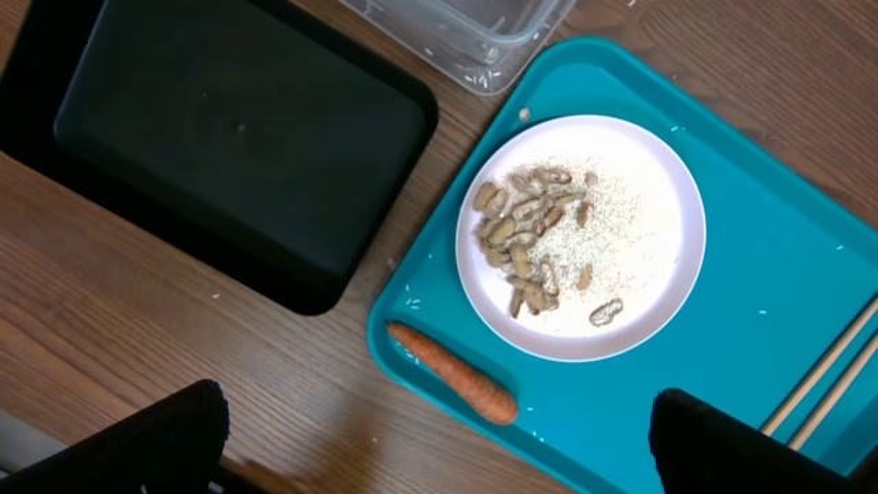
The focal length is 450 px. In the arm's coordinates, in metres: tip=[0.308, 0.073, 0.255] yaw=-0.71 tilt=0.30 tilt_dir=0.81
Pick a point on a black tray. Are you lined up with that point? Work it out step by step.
Black tray: pixel (132, 173)
Where the gripper would land: (435, 239)
Error right in the image: about -0.237 m
Error up in the image: about 0.050 m
Image right, in the arm's axes = (cos(yaw), sin(yaw)) = (cos(-0.71), sin(-0.71)) = (0.758, -0.652)
Image up, in the arm's axes = (-sin(yaw), cos(yaw)) = (0.652, 0.758)
Move = error right * image right + error up * image up = -0.237 * (0.758, -0.652) + 0.050 * (0.652, 0.758) = (-0.147, 0.192) m
Target = tip + move = (0.308, 0.073) + (-0.147, 0.192) = (0.161, 0.265) m
Length of the move = sqrt((-0.147)^2 + 0.192^2) = 0.242 m
Lined up (within 0.02 m)? 0.242 >= 0.02, so no
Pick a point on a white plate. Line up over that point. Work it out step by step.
White plate: pixel (590, 135)
Where the gripper would land: (435, 239)
Error right in the image: about 0.115 m
Error up in the image: about 0.079 m
Image right, in the arm's axes = (cos(yaw), sin(yaw)) = (cos(-0.71), sin(-0.71)) = (0.758, -0.652)
Image up, in the arm's axes = (-sin(yaw), cos(yaw)) = (0.652, 0.758)
Move = error right * image right + error up * image up = 0.115 * (0.758, -0.652) + 0.079 * (0.652, 0.758) = (0.139, -0.015) m
Target = tip + move = (0.308, 0.073) + (0.139, -0.015) = (0.447, 0.058) m
Length of the move = sqrt(0.139^2 + (-0.015)^2) = 0.140 m
Lined up already (within 0.02 m)? 0.140 >= 0.02, so no
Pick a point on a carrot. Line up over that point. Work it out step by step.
Carrot: pixel (483, 393)
Where the gripper would land: (435, 239)
Error right in the image: about 0.038 m
Error up in the image: about -0.119 m
Image right, in the arm's axes = (cos(yaw), sin(yaw)) = (cos(-0.71), sin(-0.71)) = (0.758, -0.652)
Image up, in the arm's axes = (-sin(yaw), cos(yaw)) = (0.652, 0.758)
Move = error right * image right + error up * image up = 0.038 * (0.758, -0.652) + (-0.119) * (0.652, 0.758) = (-0.049, -0.115) m
Target = tip + move = (0.308, 0.073) + (-0.049, -0.115) = (0.259, -0.042) m
Length of the move = sqrt((-0.049)^2 + (-0.115)^2) = 0.125 m
Lined up already (within 0.02 m)? 0.125 >= 0.02, so no
